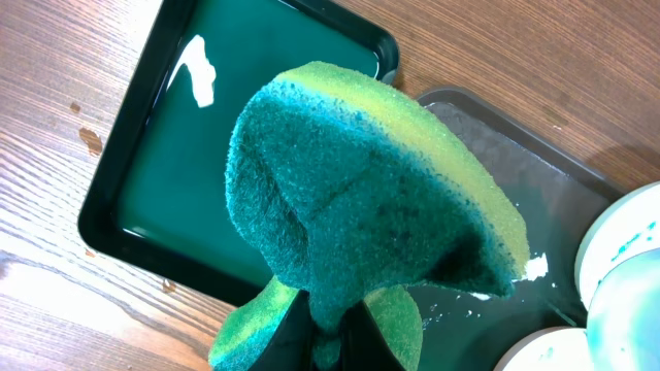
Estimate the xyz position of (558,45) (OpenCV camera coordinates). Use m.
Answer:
(0.223, -0.137, 0.324)

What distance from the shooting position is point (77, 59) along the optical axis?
290 mm

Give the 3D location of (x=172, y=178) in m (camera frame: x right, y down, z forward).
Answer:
(-0.147, -0.007, 0.311)

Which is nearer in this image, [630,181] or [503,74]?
[503,74]

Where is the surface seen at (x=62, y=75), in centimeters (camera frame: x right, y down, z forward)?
(-23.6, -9.7, 29.2)

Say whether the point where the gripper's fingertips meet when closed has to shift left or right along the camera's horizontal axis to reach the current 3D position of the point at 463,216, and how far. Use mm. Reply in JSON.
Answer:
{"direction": "right", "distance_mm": 26}

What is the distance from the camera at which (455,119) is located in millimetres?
325

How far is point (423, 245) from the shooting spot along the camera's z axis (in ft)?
0.222

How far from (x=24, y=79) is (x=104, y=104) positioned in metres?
0.068

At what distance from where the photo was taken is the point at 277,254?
0.085 metres

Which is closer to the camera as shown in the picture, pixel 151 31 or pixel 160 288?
pixel 151 31

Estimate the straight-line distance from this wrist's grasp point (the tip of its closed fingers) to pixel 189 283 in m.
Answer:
0.240

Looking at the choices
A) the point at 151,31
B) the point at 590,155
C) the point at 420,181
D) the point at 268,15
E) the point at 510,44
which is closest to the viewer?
the point at 420,181

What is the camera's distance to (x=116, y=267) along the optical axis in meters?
0.324

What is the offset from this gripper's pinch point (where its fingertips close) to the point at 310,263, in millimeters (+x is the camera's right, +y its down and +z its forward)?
(-4, -15, -15)

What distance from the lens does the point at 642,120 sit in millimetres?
344

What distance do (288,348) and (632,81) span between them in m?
0.439

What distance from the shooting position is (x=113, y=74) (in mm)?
295

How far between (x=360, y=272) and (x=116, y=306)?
0.354 metres

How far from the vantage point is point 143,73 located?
0.267 m

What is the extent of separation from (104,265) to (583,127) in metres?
0.499

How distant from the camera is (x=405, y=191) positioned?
0.063 meters

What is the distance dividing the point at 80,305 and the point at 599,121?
1.825 ft

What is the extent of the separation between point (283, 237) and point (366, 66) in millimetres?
260

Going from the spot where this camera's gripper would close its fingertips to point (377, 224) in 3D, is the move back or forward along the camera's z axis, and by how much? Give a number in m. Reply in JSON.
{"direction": "back", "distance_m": 0.028}

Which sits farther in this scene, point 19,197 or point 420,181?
point 19,197

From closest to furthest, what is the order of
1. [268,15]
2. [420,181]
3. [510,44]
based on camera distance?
[420,181] < [268,15] < [510,44]
